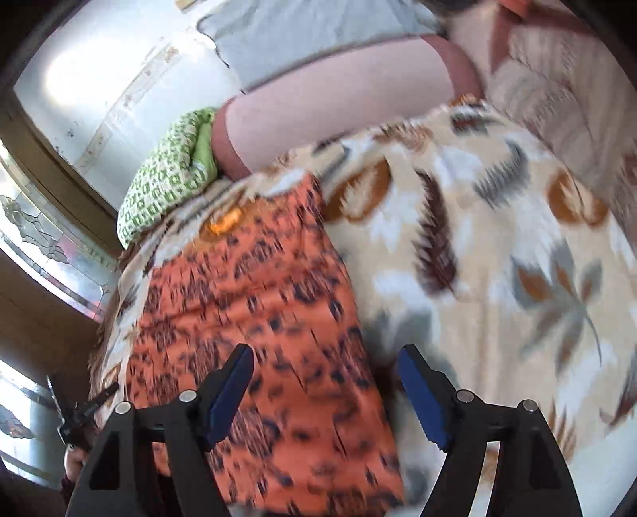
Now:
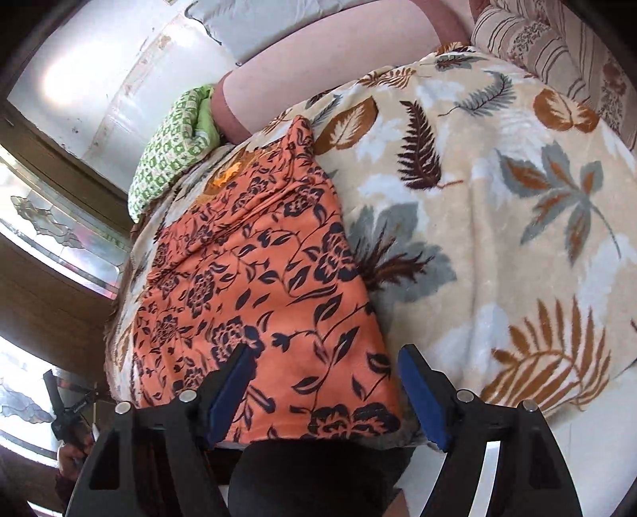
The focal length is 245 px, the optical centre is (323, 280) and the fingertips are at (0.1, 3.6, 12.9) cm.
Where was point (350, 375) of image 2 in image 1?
[365, 466]
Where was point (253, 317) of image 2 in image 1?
[271, 409]
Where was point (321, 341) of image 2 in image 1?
[339, 439]
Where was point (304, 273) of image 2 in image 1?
[321, 373]
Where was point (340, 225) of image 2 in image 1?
[358, 329]
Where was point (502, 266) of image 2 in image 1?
[501, 377]
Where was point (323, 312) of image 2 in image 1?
[342, 417]
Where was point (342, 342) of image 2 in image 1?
[360, 444]
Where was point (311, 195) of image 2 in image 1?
[325, 283]
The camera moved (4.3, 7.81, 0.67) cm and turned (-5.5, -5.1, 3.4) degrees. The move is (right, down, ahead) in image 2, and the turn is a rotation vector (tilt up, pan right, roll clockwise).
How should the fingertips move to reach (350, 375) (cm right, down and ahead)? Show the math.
Same point in image 1: (365, 466)
Lens distortion: too large to triangulate
Depth by eye ≈ 17.6 cm
Right of the camera ≈ 2.1 cm
Down from the camera ≈ 7.2 cm
From the fingertips = (right, down, depth) - fingertips = (2.1, 7.2, 17.6) - (0.1, 3.6, 12.9) = (2.0, 3.6, 4.7) cm
Is that point where the fingertips would close? no
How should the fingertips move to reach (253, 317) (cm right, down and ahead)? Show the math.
Same point in image 1: (271, 409)
Lens distortion: too large to triangulate
Depth by eye ≈ 23.3 cm
Right of the camera ≈ -6.8 cm
Down from the camera ≈ 3.7 cm
From the fingertips = (right, down, depth) - fingertips = (-6.8, 3.7, 23.3) - (0.1, 3.6, 12.9) = (-6.9, 0.1, 10.4) cm
Is that point where the fingertips would close? no
